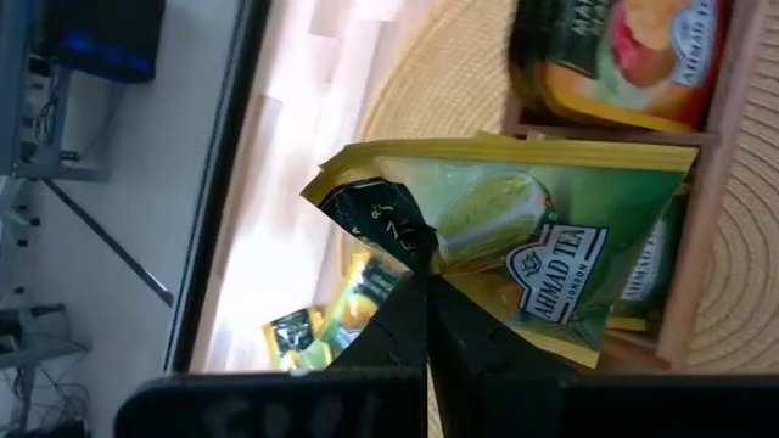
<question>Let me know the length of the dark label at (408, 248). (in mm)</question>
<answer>Roughly 30 mm.</answer>
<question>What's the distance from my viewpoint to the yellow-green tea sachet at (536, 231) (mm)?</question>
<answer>Roughly 93 mm.</answer>
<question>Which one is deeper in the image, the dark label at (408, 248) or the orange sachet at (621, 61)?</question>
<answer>The orange sachet.</answer>
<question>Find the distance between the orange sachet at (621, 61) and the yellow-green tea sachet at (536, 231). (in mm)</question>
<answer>Roughly 75 mm.</answer>
